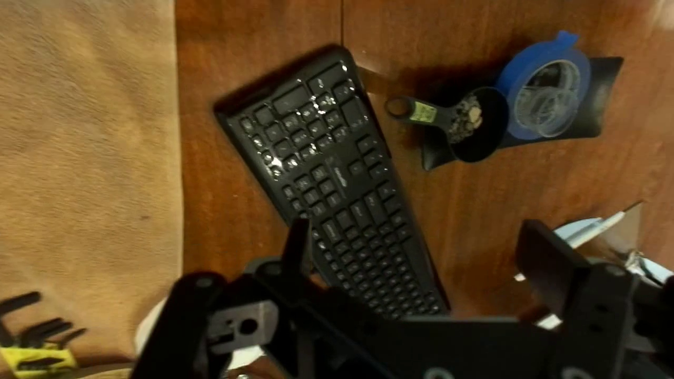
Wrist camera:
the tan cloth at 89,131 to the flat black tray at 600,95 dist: 21 inches.
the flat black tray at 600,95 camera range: 18 inches.
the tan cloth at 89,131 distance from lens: 13 inches.
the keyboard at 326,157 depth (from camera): 16 inches.
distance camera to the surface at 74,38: 12 inches.
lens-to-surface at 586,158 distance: 22 inches.
